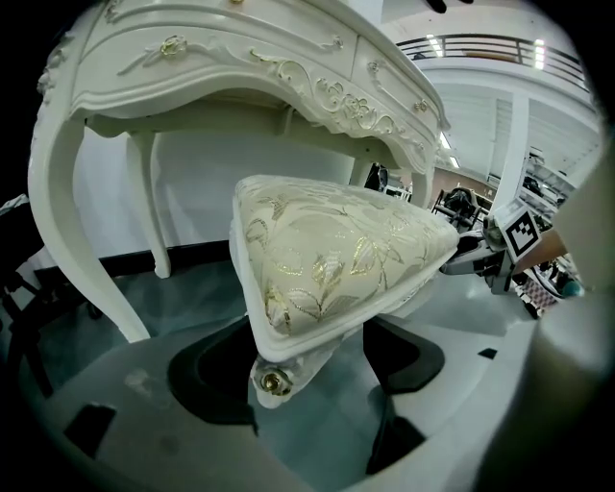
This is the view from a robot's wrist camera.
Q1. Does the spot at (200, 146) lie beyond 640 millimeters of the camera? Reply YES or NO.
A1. NO.

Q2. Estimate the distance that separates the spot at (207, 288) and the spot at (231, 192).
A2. About 388 millimeters.

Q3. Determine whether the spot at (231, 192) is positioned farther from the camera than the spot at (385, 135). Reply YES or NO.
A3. YES.

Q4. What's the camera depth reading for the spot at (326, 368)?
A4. About 310 millimeters.

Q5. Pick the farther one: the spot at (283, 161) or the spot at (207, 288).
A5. The spot at (283, 161).

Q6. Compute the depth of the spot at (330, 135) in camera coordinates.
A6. About 502 millimeters.

